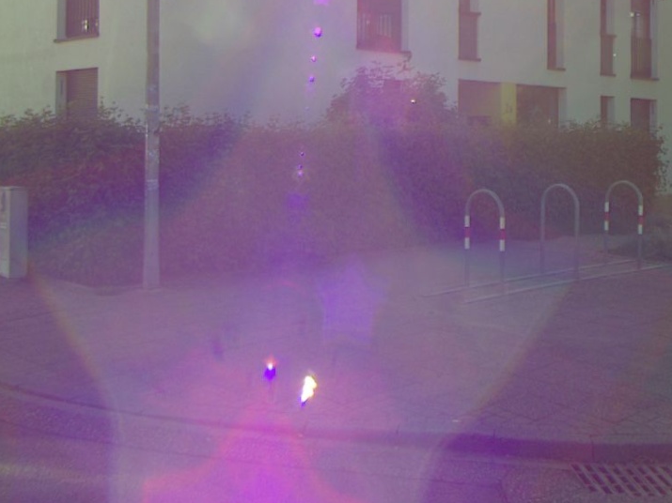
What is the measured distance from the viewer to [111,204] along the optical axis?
30.2ft

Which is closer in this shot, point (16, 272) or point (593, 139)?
point (16, 272)

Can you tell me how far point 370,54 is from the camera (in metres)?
16.9

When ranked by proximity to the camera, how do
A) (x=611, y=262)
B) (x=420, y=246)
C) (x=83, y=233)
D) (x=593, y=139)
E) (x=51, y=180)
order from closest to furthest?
(x=83, y=233), (x=51, y=180), (x=611, y=262), (x=420, y=246), (x=593, y=139)

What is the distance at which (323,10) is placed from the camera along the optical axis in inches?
629

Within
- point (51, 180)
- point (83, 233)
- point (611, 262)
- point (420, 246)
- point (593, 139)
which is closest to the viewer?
point (83, 233)

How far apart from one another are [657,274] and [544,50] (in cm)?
1217

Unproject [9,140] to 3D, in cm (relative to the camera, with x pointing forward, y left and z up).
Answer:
(1011, 361, 118)

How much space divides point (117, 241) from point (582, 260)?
463 centimetres

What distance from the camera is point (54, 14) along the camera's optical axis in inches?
625

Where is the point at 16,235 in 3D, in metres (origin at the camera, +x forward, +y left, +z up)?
(9.56, 3.30, 0.17)

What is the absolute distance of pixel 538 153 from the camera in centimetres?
1347

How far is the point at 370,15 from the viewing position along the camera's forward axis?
17240 mm

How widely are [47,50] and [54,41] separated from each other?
266 mm

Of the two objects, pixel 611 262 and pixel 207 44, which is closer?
pixel 611 262

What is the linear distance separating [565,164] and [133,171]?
727 cm

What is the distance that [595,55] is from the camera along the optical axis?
73.3 ft

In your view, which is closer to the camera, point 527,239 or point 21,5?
point 527,239

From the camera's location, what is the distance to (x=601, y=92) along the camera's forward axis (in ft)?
74.2

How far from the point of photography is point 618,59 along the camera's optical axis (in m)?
23.2

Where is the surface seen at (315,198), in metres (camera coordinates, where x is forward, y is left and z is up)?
(10.88, 0.25, 0.61)

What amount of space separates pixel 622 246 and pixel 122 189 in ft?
19.7

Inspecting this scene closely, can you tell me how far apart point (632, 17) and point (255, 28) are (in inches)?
490
